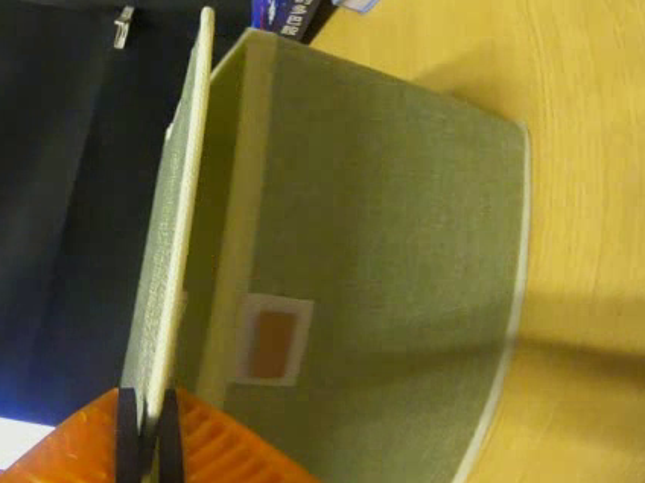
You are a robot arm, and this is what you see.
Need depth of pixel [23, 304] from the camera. 85.8 cm, roughly.
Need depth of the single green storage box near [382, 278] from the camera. 21.4 cm, roughly.
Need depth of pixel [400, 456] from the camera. 22.7 cm, roughly.
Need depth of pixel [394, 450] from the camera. 22.5 cm, roughly.
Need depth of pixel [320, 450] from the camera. 20.4 cm, roughly.
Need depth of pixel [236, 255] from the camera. 18.4 cm, roughly.
